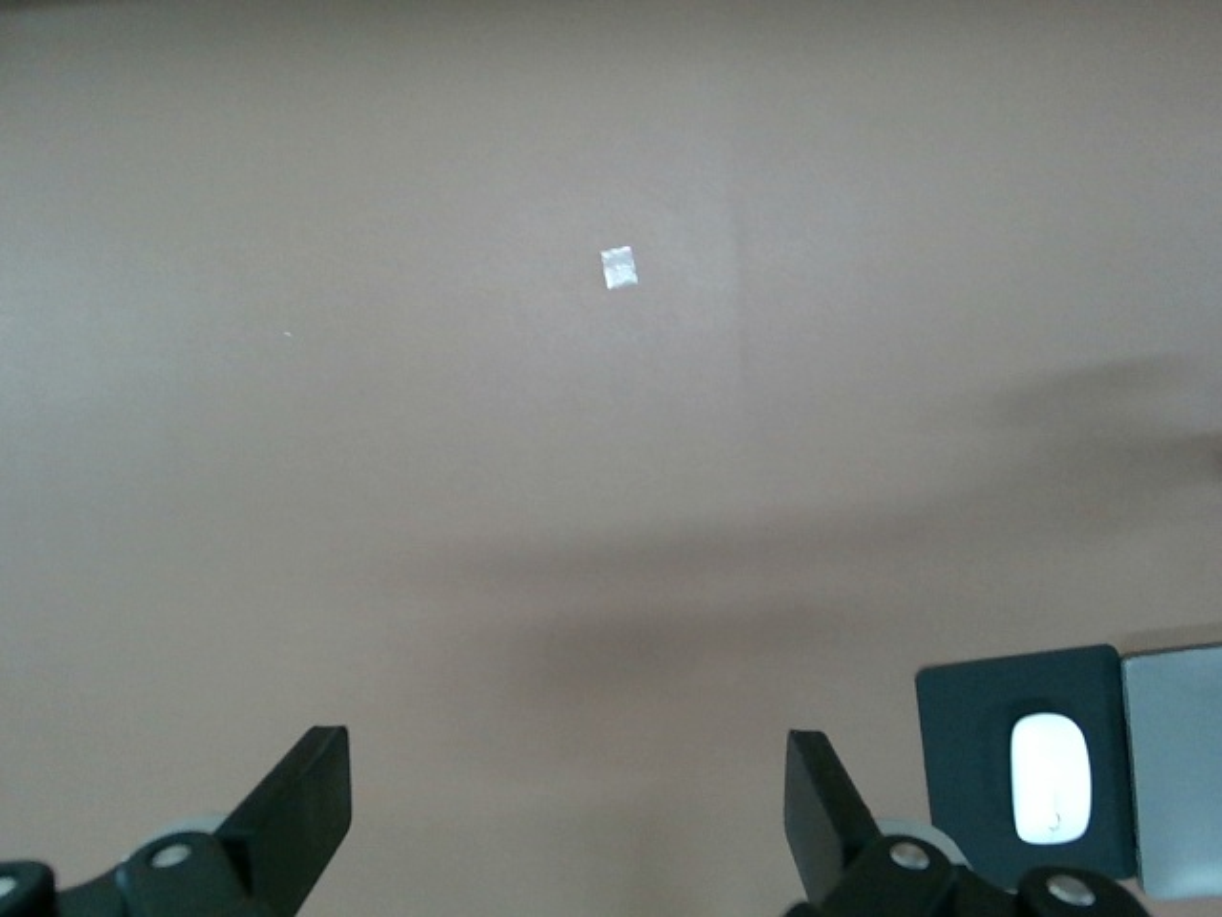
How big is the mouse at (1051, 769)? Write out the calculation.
Actual size ≈ 11.1 cm
Opposite edges: (1051, 713), (1051, 843)
Size in the image = 843 - 713 = 130 px
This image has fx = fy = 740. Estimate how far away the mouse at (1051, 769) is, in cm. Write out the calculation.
Distance = focal length · actual size / size in the image = 740 · 11.1 / 130 = 63.2 cm
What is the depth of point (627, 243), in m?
0.584
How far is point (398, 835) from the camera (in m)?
0.659
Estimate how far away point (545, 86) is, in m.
0.572
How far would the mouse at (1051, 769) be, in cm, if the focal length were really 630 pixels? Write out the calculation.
Distance = focal length · actual size / size in the image = 630 · 11.1 / 130 = 53.8 cm
